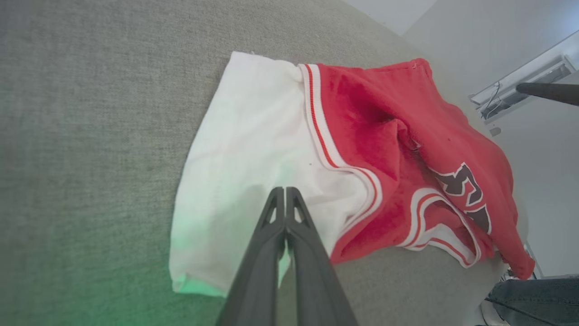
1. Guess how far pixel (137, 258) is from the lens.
That's 85 millimeters.
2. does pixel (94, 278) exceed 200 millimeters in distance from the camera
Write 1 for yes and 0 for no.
0
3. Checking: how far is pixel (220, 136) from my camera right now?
The camera is 114 millimeters from pixel (220, 136).
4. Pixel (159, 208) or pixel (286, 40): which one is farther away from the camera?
Pixel (286, 40) sits farther back.
